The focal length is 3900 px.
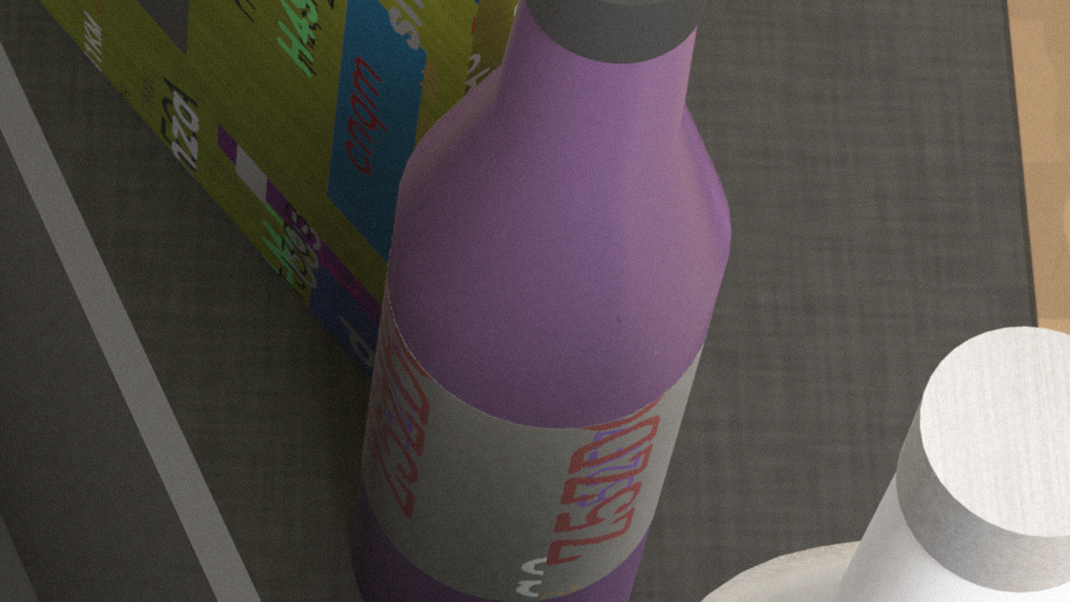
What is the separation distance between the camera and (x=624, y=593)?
79.5 cm

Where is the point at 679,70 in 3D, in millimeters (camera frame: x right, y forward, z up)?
(24, 634, 37)

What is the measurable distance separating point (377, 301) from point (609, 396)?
0.395ft

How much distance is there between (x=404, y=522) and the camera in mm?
756

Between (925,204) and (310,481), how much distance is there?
15.4cm

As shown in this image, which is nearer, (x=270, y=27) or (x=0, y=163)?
(x=0, y=163)

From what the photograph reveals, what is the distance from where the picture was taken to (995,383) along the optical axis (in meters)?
0.499

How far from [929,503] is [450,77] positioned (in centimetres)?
23.2

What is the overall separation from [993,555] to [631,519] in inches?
10.24

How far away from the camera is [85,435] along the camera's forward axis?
2.225 feet

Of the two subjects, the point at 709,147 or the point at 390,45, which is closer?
the point at 390,45

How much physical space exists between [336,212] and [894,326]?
0.134 metres

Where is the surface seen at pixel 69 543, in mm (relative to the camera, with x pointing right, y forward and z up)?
(-88, 734, -46)

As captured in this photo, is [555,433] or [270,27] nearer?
[555,433]

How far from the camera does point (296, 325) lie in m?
0.835

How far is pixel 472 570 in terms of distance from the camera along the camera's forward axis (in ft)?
2.476

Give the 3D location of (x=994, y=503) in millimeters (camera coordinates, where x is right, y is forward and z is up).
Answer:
(58, 491, -25)

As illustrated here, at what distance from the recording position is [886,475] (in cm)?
83.1

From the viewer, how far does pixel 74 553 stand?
0.732 m

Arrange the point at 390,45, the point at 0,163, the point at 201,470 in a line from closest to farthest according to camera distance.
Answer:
the point at 0,163 → the point at 390,45 → the point at 201,470

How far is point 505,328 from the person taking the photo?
67.5cm

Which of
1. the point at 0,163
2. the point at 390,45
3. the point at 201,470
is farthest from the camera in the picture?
the point at 201,470
